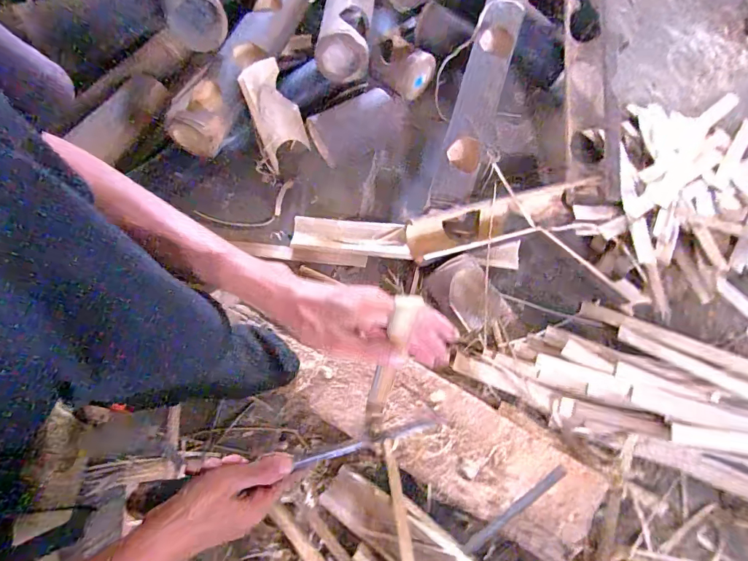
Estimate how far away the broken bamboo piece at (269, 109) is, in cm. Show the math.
Opposite edges: (244, 69), (279, 174)
Physical span: about 16.4 cm
Span in the image = sqrt((279 - 244)^2 + (174 - 69)^2) = 111 px
Focal length: about 420 px
Distance from the camera = focal length * physical span / span in the image = 420 * 16.4 / 111 = 62.1 cm
